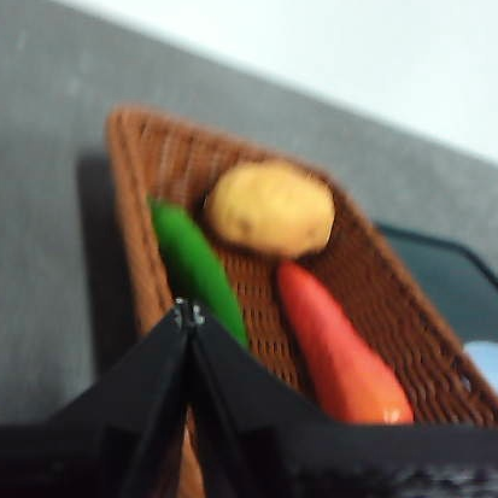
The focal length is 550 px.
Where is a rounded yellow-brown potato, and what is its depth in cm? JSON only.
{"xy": [270, 210], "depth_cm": 34.6}
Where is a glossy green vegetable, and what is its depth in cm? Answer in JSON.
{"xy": [198, 269], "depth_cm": 29.4}
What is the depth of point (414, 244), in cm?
55.8
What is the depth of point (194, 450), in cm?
17.5
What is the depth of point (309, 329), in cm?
31.1
